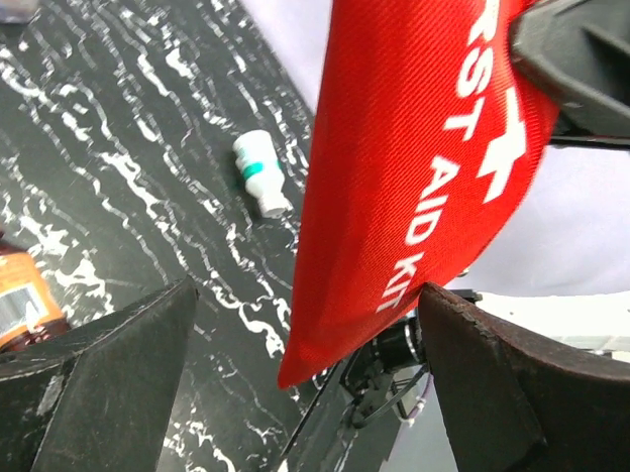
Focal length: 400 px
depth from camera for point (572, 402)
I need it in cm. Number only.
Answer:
6
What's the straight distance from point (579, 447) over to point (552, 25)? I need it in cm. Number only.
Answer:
13
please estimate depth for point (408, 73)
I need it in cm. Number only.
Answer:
8
